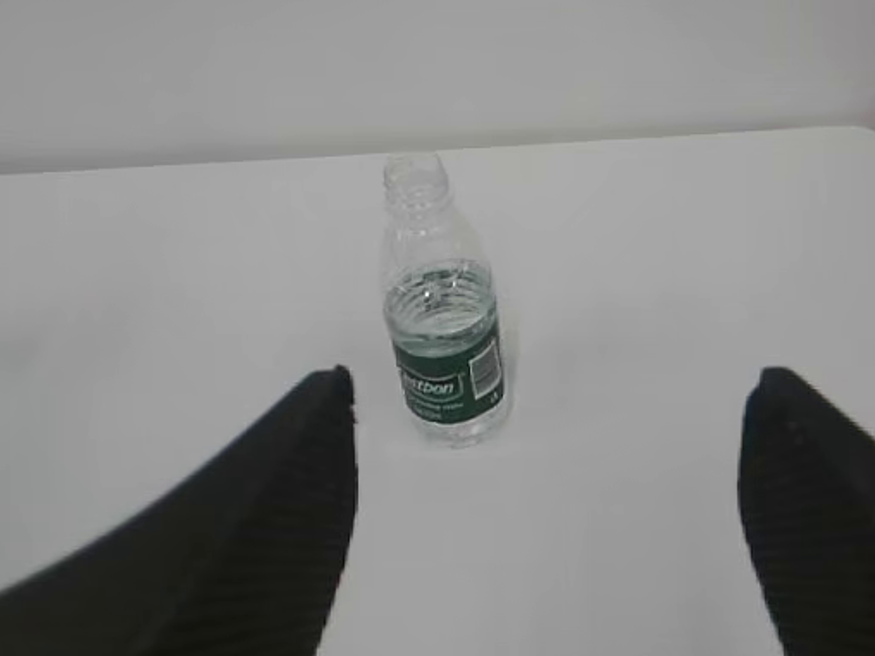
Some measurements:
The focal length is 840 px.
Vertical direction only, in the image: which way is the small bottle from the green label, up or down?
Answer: up
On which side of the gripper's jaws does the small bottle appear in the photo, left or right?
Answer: left
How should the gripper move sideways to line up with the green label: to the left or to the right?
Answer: left
